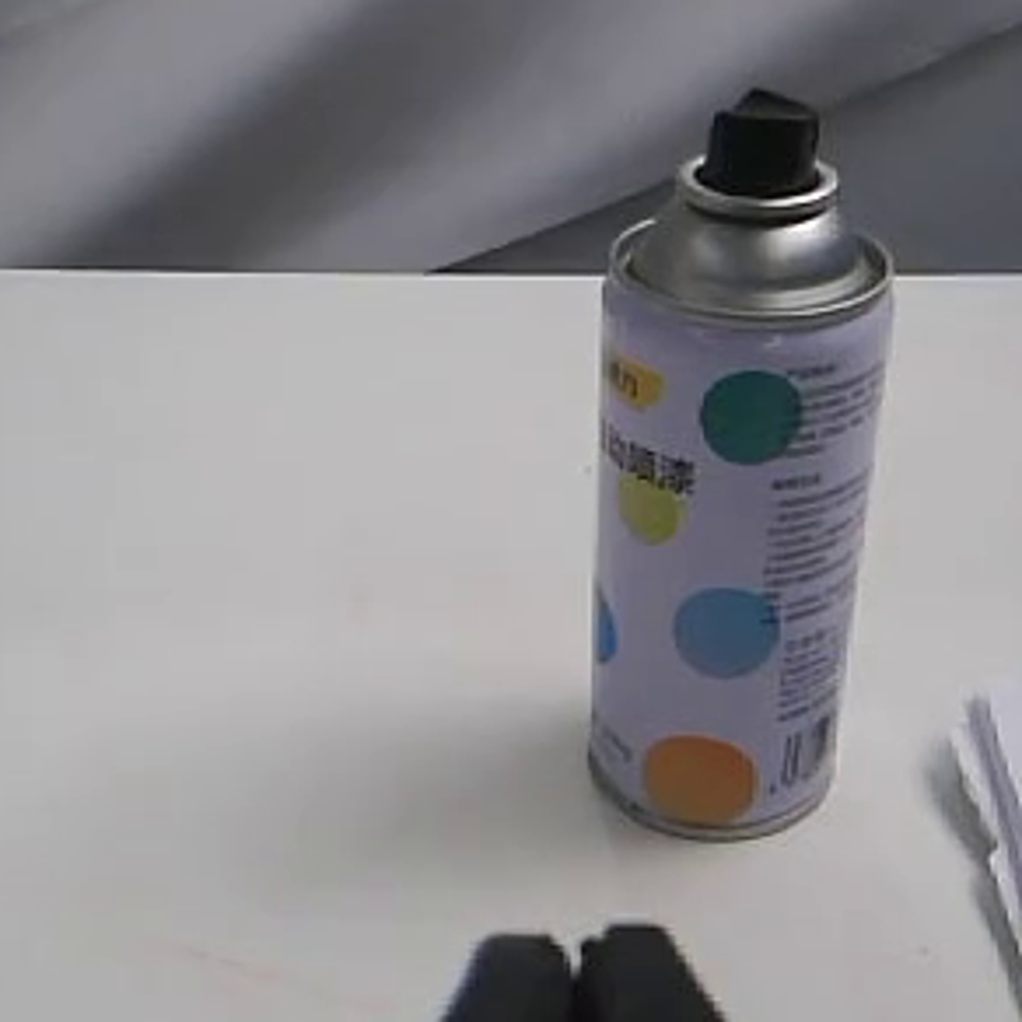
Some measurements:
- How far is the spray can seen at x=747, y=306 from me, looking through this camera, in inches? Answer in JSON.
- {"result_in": 13}
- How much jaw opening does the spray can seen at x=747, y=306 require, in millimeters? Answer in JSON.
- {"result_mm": 56}
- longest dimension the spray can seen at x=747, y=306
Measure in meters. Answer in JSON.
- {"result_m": 0.16}
